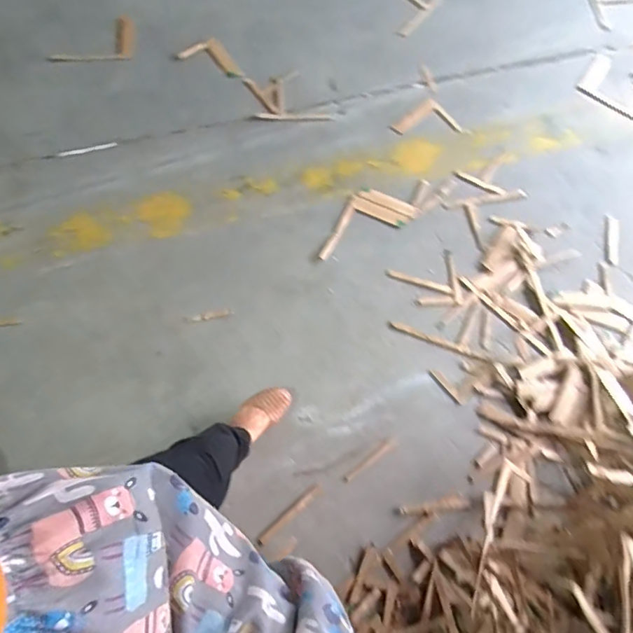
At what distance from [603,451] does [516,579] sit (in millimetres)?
353

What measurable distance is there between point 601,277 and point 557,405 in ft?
1.309

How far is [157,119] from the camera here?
1455mm

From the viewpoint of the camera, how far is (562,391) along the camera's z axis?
1.252 m

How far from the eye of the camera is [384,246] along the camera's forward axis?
1.364 m

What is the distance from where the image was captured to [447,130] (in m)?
1.471

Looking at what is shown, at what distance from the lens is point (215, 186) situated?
1.400 m

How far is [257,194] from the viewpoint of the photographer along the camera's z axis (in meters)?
1.410

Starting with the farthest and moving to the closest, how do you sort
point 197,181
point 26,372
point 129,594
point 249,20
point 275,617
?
point 249,20, point 197,181, point 26,372, point 275,617, point 129,594

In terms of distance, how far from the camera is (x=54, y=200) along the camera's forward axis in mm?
1357

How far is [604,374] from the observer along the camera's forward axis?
1266 mm

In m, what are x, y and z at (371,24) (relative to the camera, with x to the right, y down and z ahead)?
(0.176, -0.937, 1.618)

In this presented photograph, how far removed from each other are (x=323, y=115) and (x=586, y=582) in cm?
133.9

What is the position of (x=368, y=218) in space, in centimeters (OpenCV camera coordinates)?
(14.3, -26.8, 138.8)

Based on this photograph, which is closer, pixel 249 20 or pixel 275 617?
pixel 275 617

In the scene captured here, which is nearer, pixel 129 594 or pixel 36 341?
pixel 129 594

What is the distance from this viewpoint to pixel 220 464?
2.555 feet

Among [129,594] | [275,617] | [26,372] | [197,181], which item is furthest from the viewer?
[197,181]

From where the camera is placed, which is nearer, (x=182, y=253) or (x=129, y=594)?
(x=129, y=594)

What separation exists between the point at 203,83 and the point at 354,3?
569 mm

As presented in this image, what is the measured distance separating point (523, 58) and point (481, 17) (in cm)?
19.0

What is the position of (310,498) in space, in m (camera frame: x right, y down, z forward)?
(-0.014, 0.421, 1.165)

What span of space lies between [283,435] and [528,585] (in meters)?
0.614
